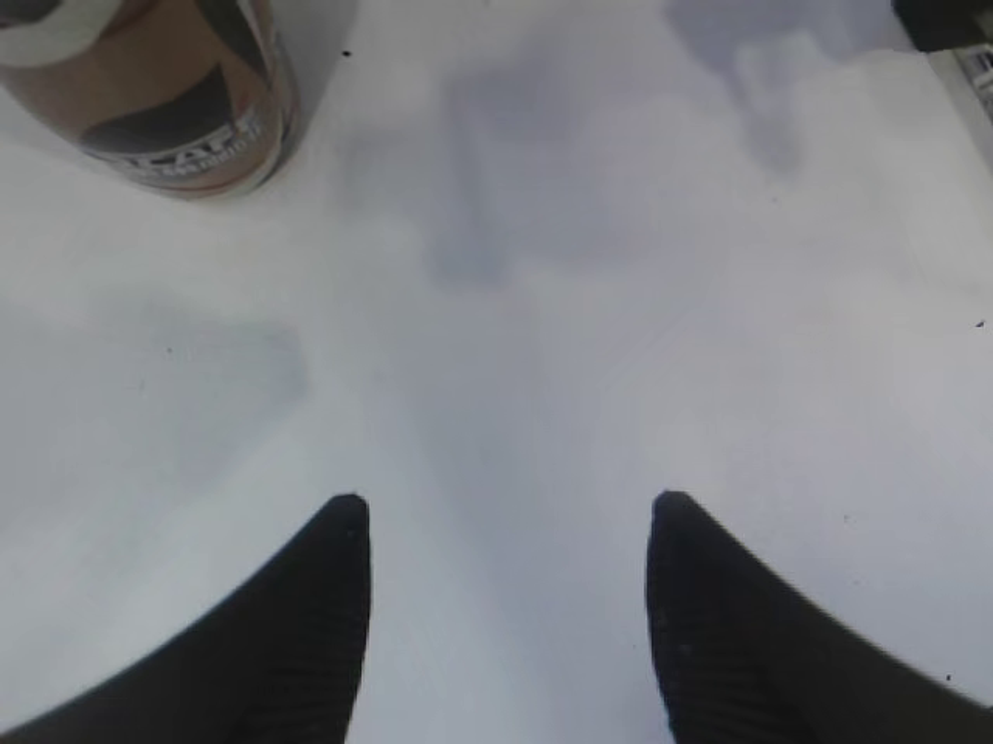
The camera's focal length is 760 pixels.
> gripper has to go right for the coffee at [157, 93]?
nope
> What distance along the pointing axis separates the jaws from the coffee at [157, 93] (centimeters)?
5
